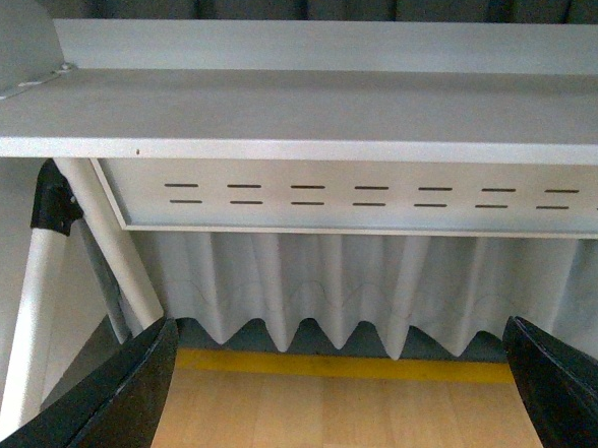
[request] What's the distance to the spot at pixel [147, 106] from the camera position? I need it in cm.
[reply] 45.4 centimeters
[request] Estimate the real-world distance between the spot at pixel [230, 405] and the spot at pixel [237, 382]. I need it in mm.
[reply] 57 millimeters
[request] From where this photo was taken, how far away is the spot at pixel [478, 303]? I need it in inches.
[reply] 28.9 inches
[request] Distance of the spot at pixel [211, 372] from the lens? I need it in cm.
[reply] 82.9 centimeters
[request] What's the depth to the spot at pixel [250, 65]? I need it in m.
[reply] 0.489 meters
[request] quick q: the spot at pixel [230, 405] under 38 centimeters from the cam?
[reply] No
